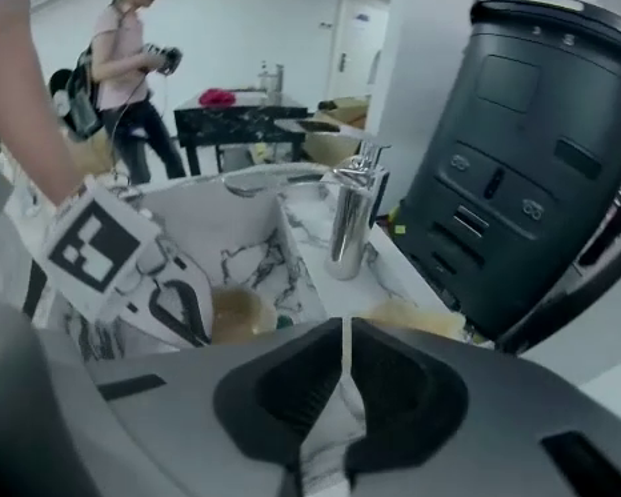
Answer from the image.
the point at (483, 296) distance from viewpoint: 47cm.
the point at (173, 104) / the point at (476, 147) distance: 342cm.
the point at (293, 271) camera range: 36cm.
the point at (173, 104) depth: 216cm.
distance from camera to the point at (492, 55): 22cm.
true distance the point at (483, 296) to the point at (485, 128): 48cm.
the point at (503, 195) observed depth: 34cm.
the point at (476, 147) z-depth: 37cm.
